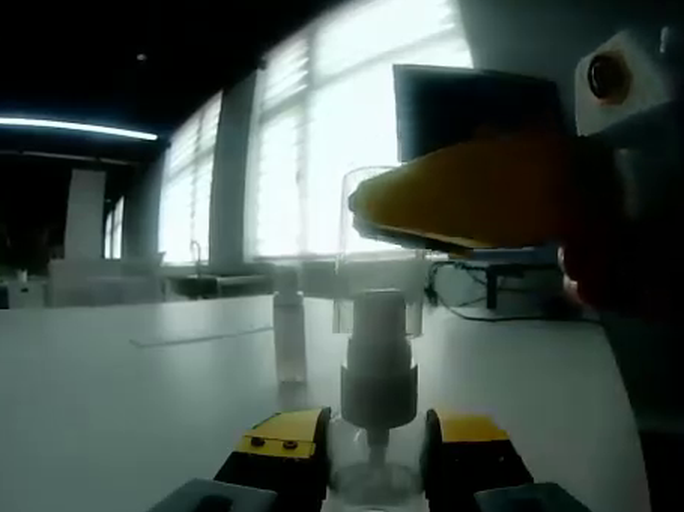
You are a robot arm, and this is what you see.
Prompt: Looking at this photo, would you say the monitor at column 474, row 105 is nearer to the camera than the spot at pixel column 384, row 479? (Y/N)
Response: N

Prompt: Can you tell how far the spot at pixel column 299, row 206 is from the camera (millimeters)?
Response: ~2004 mm

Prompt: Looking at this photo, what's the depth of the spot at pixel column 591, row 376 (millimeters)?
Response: ~240 mm

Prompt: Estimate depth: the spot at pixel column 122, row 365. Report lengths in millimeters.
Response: ~344 mm

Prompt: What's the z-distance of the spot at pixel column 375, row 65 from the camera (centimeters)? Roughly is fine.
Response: ~162 cm

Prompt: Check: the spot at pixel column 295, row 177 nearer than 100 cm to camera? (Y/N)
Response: N

